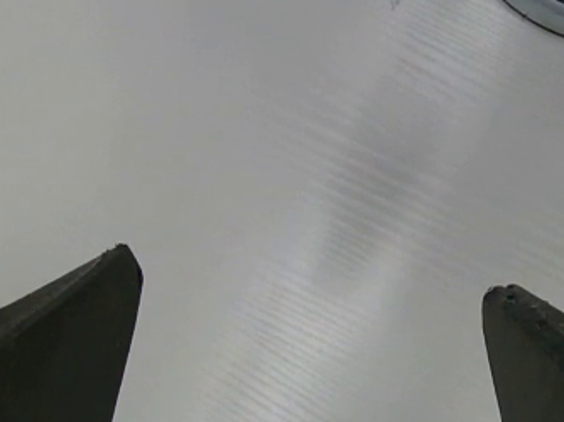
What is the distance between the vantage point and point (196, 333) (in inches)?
12.72

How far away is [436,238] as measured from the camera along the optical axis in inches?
11.70

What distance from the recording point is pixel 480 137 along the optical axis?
29.2cm

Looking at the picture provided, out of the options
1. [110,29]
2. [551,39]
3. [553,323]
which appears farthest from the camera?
[110,29]

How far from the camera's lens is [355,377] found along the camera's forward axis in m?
0.307

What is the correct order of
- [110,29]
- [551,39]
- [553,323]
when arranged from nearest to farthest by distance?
[553,323], [551,39], [110,29]

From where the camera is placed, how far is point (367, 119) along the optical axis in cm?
30.2

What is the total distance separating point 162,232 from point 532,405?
0.237 m

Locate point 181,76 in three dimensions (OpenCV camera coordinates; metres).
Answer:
(-0.047, -0.064, 0.320)

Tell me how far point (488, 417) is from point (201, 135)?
187 mm

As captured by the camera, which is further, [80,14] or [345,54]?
[80,14]

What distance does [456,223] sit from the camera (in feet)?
0.968

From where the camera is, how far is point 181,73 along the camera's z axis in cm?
32.0

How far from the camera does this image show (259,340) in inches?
12.46

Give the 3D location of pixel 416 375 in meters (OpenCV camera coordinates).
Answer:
(0.062, 0.076, 0.301)

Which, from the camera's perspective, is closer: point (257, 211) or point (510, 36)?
point (510, 36)

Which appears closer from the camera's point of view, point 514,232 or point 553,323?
point 553,323

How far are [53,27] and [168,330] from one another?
15.9 centimetres

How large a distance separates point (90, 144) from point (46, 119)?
27 mm

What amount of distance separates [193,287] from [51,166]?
3.69 inches

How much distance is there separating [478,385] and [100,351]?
211 mm

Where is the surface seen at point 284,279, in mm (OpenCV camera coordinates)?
(2, 32, 313)

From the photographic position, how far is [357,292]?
0.306 m
